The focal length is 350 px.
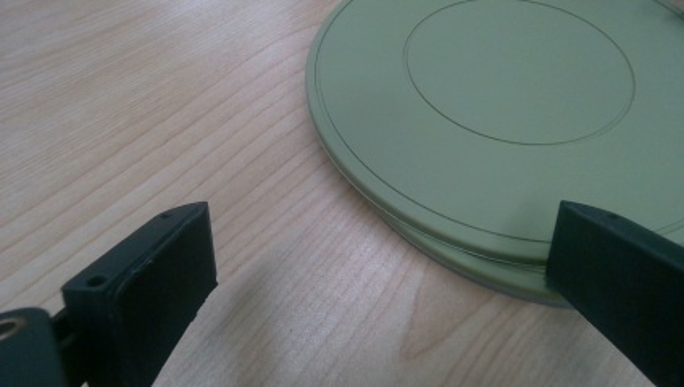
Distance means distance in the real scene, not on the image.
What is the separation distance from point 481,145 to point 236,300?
0.089 m

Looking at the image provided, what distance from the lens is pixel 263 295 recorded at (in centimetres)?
10.9

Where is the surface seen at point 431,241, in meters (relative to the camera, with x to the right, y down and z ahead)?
(0.025, 0.013, 0.097)

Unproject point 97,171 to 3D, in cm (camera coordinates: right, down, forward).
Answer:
(-9.6, -0.9, 13.7)

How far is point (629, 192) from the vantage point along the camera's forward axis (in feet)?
0.309

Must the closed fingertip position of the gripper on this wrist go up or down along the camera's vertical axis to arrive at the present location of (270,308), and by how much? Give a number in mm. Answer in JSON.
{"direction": "down", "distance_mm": 28}

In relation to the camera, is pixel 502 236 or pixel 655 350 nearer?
pixel 655 350

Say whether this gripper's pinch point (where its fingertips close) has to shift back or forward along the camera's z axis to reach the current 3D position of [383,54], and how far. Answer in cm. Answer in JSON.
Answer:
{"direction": "forward", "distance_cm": 2.1}

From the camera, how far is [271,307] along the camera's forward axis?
107 mm

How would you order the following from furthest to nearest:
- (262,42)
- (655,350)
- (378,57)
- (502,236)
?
(262,42) → (378,57) → (502,236) → (655,350)

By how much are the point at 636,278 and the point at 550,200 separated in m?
0.034

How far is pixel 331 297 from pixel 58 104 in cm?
15.3

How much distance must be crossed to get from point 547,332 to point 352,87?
0.098 metres

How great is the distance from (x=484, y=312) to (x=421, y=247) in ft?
0.086

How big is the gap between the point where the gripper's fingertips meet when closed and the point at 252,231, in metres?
0.041

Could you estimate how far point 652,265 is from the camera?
0.061 meters

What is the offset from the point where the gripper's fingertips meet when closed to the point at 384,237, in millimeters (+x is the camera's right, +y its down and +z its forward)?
(5, 7, 3)

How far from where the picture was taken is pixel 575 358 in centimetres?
9.6

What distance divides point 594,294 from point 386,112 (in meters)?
0.075

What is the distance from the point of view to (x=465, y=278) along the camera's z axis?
0.354 feet

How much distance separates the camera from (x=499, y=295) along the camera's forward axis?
105 mm

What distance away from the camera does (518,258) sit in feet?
0.293

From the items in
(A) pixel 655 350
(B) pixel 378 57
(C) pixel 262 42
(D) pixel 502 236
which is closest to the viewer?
(A) pixel 655 350

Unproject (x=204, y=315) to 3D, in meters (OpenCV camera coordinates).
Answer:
(-0.042, 0.037, 0.107)

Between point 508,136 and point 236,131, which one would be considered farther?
point 236,131

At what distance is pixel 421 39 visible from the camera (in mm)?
138

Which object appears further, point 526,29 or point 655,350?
point 526,29
